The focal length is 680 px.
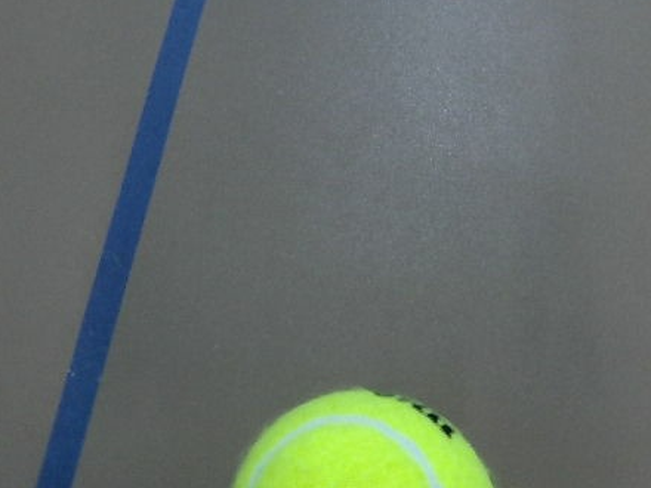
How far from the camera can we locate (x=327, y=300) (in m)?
0.220

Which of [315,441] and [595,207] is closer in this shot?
[315,441]

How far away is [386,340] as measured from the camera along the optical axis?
217mm

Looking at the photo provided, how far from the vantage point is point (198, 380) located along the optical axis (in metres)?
0.214

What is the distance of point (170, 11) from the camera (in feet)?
0.780

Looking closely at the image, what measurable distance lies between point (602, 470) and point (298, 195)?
5.12 inches

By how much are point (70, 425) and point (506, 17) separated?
0.199 metres

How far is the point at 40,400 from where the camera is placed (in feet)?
0.696

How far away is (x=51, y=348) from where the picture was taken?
21.5cm

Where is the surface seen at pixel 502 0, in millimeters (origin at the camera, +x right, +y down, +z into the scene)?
(64, -88, 242)

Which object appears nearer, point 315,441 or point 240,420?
point 315,441

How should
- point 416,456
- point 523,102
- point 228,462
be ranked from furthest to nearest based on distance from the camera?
1. point 523,102
2. point 228,462
3. point 416,456

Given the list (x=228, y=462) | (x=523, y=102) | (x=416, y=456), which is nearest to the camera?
(x=416, y=456)

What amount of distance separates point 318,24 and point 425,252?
0.290 ft

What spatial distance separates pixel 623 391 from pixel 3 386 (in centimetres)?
19.2

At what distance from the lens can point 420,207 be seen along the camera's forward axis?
226mm

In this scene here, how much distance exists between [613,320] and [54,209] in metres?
0.185

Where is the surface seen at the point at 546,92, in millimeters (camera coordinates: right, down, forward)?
(78, -54, 236)

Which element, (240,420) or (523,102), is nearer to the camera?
(240,420)

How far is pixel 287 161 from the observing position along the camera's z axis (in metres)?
0.228

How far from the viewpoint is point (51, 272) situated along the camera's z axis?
0.219 meters

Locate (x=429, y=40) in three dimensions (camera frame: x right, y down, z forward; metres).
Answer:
(0.037, -0.072, 0.238)

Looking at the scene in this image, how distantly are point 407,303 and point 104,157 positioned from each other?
110 mm
